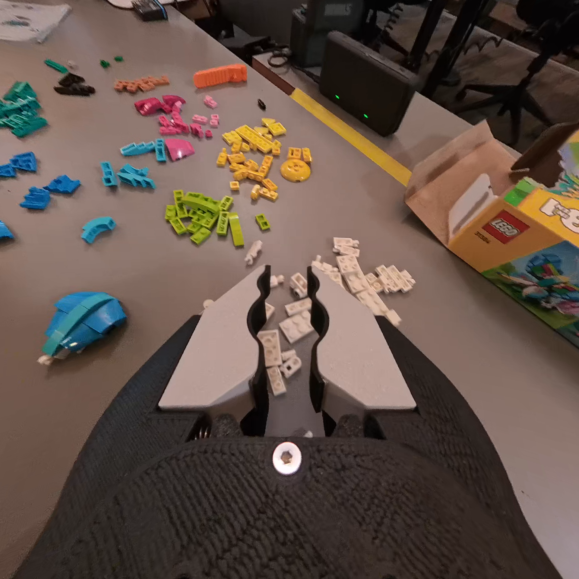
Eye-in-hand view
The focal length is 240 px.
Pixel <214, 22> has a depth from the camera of 19 inches.
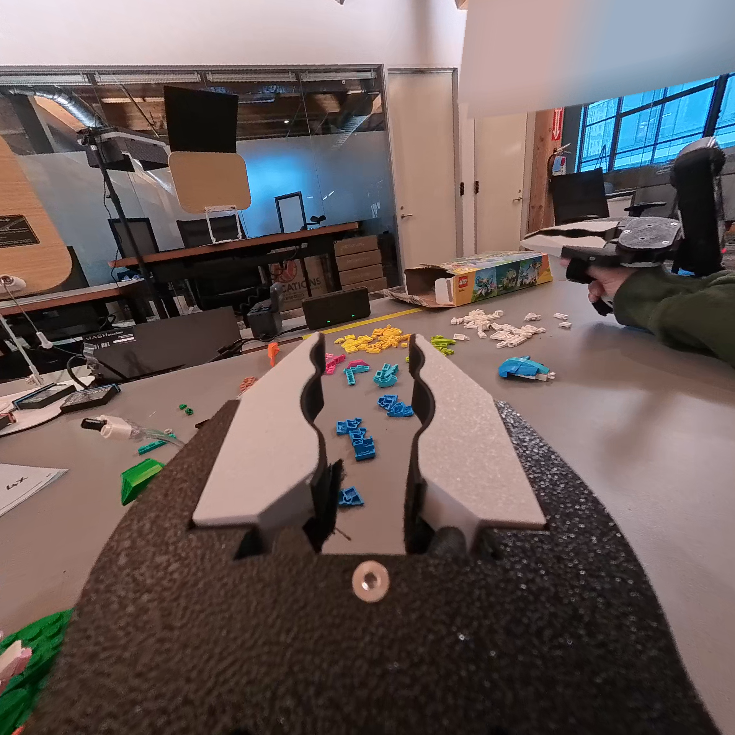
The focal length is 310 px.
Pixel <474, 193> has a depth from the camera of 167 inches.
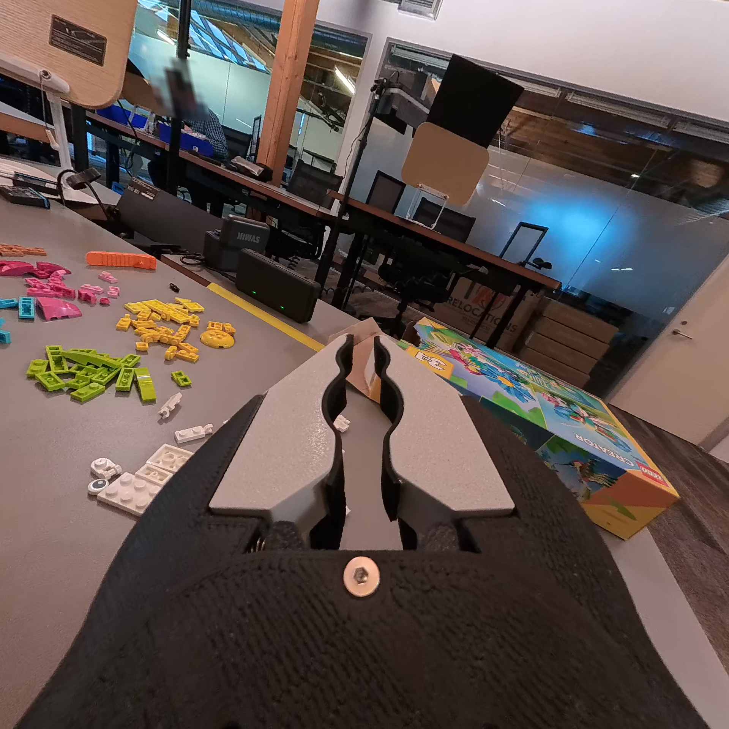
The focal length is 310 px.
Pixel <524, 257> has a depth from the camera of 80 inches.
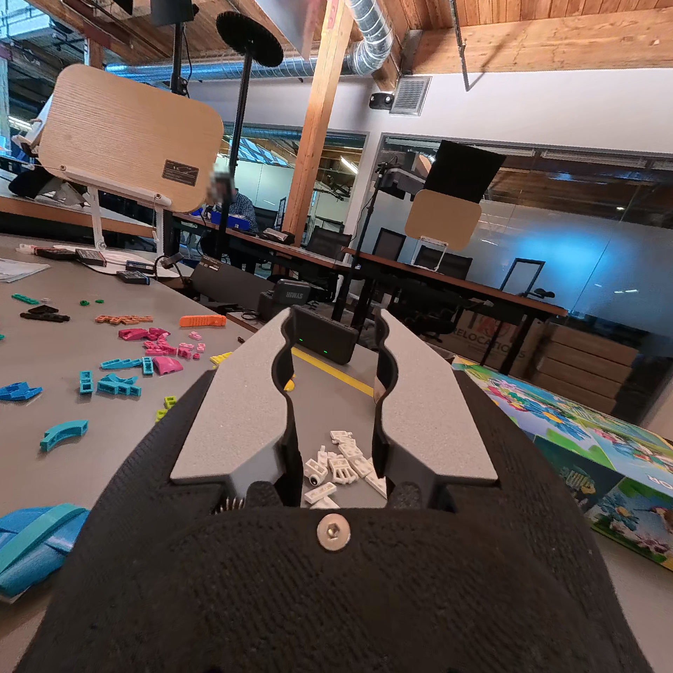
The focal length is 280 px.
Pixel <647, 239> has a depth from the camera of 106 inches.
